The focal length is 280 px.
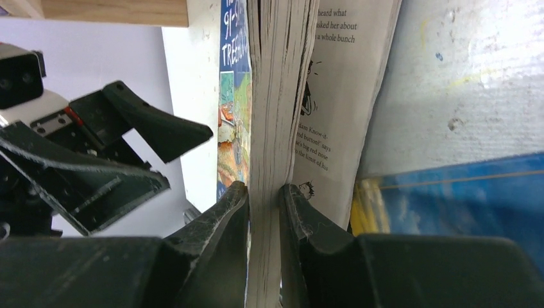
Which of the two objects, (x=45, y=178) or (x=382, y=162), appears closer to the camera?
(x=382, y=162)

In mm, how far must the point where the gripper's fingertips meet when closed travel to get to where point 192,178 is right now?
530

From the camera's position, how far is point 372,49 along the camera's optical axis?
0.465 feet

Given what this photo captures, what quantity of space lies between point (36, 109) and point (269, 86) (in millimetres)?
237

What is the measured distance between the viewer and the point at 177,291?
0.047m

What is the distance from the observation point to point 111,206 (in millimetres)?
220

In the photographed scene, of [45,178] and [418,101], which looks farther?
[45,178]

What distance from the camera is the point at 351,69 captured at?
15.1cm

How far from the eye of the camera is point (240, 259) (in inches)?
4.41

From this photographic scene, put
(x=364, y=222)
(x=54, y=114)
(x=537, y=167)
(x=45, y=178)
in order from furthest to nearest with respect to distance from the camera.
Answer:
(x=54, y=114)
(x=45, y=178)
(x=364, y=222)
(x=537, y=167)

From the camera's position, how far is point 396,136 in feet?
0.494

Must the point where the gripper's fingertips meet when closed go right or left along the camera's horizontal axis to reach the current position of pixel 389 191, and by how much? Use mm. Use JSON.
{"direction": "right", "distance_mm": 68}

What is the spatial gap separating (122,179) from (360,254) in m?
0.207

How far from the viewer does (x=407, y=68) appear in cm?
13.9

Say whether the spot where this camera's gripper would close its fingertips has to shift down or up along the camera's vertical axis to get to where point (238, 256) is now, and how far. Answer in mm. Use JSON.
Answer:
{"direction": "down", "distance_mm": 21}

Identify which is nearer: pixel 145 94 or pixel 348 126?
pixel 348 126

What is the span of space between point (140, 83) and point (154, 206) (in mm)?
331

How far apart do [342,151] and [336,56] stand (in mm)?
54

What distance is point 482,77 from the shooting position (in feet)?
0.364

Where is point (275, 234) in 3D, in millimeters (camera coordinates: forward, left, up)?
(148, -3, -43)

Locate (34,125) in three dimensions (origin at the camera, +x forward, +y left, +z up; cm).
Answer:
(22.9, 19.6, 2.3)

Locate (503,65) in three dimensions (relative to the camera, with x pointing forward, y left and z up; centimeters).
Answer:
(10.4, -8.8, 3.3)

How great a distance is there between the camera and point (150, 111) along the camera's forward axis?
282 mm

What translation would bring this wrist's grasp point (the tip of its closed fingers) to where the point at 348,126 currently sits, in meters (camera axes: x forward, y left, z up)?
(0.009, -0.047, 0.033)

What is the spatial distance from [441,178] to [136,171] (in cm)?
19.1

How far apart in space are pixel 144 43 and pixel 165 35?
83mm

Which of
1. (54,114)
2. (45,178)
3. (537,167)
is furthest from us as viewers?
(54,114)
